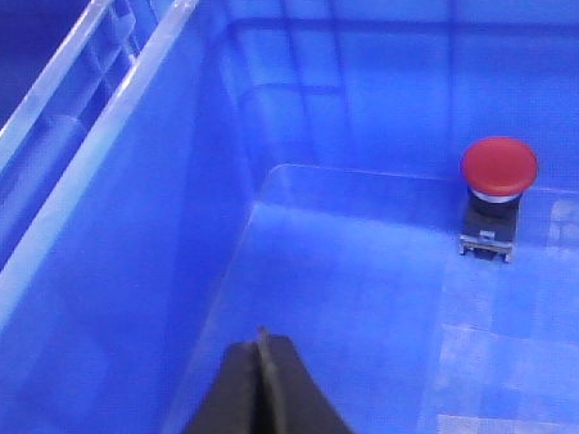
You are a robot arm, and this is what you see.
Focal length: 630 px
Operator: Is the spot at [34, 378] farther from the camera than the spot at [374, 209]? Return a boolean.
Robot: false
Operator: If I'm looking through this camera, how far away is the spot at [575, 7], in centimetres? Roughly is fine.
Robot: roughly 30 cm
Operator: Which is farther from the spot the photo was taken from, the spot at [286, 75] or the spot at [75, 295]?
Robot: the spot at [286, 75]
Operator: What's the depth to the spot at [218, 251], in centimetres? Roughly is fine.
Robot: roughly 40 cm
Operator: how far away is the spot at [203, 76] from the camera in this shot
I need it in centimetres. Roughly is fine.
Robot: roughly 35 cm
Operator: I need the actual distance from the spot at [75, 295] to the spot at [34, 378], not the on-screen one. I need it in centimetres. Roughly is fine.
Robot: roughly 4 cm
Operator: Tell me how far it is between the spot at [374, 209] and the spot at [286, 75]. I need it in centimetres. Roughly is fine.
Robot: roughly 11 cm
